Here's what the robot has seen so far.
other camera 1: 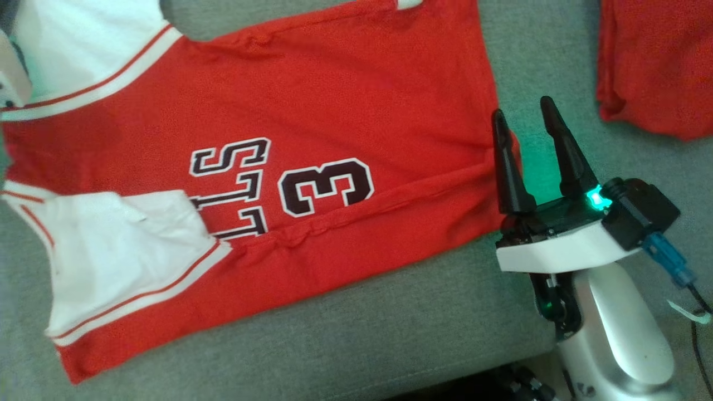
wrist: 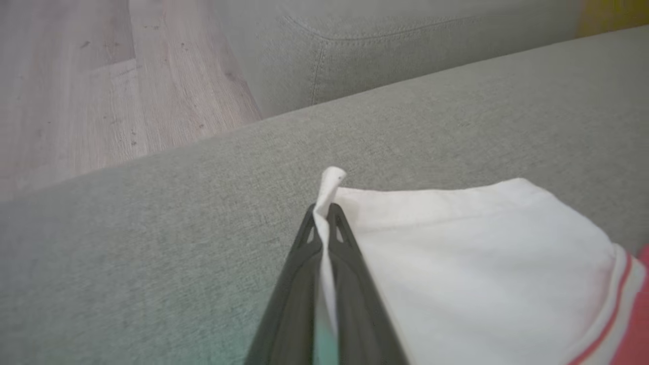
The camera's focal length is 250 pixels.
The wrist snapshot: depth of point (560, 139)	156mm
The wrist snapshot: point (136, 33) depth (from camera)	760mm
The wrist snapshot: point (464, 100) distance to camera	178mm
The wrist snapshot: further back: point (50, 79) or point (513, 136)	Point (50, 79)
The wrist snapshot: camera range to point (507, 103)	175mm
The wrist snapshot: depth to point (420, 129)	162mm
